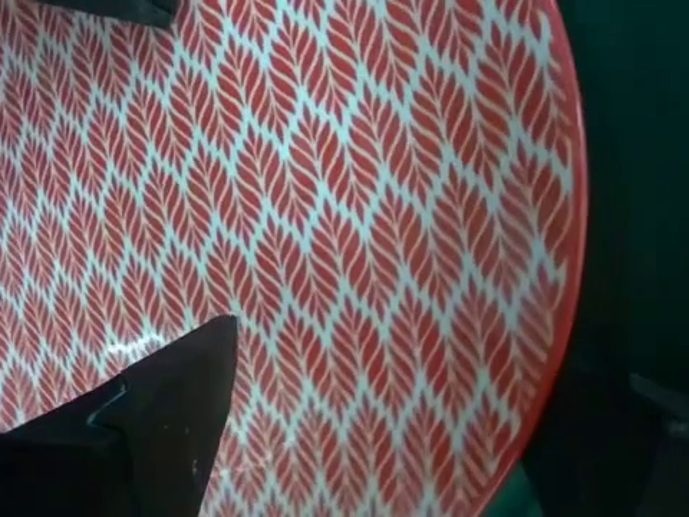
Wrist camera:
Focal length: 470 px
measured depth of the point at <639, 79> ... 8.7 cm.
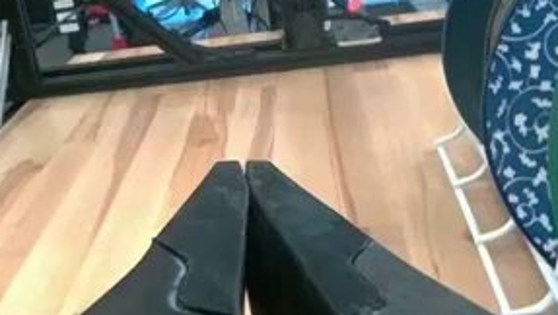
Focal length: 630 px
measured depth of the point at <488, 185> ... 48.0 cm.
